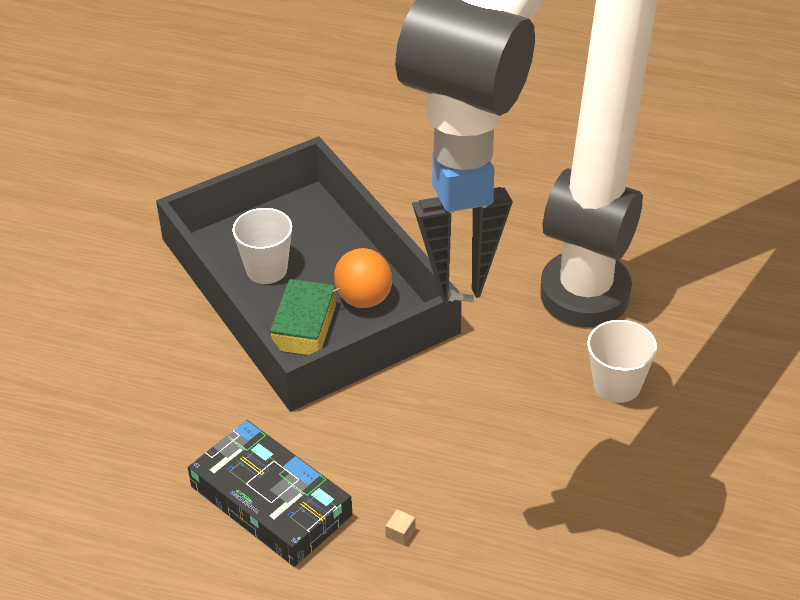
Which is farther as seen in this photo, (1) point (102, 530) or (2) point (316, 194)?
(2) point (316, 194)

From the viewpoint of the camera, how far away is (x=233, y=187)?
2.252m

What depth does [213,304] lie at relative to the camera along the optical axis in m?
2.154

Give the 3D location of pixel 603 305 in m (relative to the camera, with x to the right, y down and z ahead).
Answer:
(0.270, 0.007, 2.105)

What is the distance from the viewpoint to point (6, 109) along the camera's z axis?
8.110 feet

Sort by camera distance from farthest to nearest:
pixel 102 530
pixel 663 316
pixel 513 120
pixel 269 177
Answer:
1. pixel 513 120
2. pixel 269 177
3. pixel 663 316
4. pixel 102 530

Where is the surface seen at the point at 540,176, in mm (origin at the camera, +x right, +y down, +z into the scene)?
(207, -182, 2341)

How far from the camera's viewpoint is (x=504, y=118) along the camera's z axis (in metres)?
2.437

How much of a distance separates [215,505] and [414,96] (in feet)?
2.721

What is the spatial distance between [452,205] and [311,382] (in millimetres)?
519

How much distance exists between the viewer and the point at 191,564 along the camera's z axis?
1.868 m

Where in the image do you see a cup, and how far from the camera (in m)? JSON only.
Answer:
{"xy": [622, 354], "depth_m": 2.056}

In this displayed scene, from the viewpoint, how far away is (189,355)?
2.101 metres

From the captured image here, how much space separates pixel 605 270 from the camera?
82.26 inches

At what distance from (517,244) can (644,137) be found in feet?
1.012

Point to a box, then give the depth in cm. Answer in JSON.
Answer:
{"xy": [270, 492], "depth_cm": 189.0}

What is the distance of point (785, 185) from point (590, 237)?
1.465 ft

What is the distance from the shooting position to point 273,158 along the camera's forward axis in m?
2.264

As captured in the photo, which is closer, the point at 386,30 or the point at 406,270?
the point at 406,270
